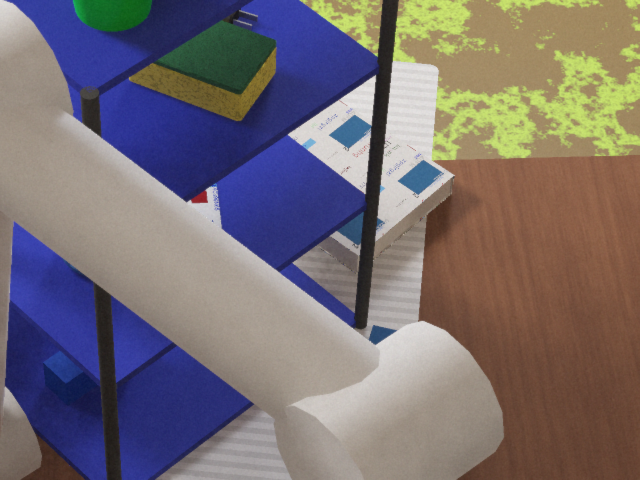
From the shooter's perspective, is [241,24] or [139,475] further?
[139,475]

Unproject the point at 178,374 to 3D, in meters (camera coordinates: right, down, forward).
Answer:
(-0.138, 0.131, 1.920)

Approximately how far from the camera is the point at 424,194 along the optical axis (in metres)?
2.062

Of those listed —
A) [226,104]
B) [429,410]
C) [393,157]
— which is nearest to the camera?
[429,410]

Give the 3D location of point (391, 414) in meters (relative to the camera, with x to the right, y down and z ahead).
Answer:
(0.044, 0.107, 1.204)

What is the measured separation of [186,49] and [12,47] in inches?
16.72

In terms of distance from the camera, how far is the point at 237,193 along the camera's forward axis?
6.033 feet

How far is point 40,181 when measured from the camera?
48.22 inches

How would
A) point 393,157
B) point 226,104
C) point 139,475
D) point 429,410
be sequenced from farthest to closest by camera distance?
point 393,157 > point 139,475 > point 226,104 > point 429,410

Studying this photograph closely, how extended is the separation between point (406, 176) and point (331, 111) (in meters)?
0.122

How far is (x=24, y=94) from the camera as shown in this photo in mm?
1236

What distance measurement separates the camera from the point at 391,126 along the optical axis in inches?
85.30

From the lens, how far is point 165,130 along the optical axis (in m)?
1.641

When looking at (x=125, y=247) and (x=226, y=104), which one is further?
(x=226, y=104)

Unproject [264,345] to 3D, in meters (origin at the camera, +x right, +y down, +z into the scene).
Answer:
(-0.034, 0.065, 1.218)

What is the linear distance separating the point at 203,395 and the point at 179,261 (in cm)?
69.6

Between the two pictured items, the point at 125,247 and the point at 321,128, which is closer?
the point at 125,247

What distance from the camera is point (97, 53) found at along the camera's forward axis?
1.443 m

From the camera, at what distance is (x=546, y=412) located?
1.921 meters

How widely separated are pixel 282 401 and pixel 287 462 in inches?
2.28

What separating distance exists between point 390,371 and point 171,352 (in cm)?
73.9

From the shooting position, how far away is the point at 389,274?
2027 millimetres

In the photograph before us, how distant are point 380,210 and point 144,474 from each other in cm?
39.4
